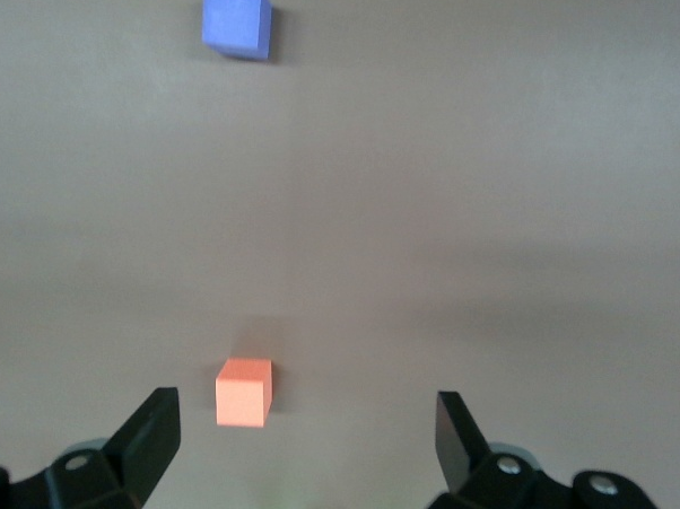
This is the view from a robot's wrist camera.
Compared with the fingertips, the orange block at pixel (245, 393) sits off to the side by 10.6 cm to the left.
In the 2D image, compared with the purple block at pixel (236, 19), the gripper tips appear lower.
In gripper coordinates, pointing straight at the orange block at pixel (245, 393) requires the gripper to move down.
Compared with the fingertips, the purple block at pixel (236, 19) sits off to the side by 9.5 cm to the left.
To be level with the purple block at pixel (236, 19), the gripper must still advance 32.2 cm.
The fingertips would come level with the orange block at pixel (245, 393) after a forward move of 37.4 cm.
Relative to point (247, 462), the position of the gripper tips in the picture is higher.
